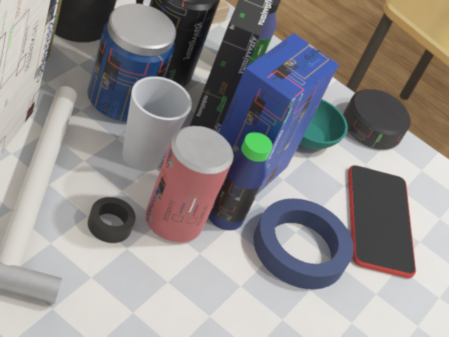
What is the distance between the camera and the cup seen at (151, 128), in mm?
1039 mm
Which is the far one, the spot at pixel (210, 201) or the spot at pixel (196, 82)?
The spot at pixel (196, 82)
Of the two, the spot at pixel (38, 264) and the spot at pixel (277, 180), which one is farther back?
The spot at pixel (277, 180)
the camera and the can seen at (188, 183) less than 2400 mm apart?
Yes
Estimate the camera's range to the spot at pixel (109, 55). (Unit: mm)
1079 mm
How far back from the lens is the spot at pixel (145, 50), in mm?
1063 mm
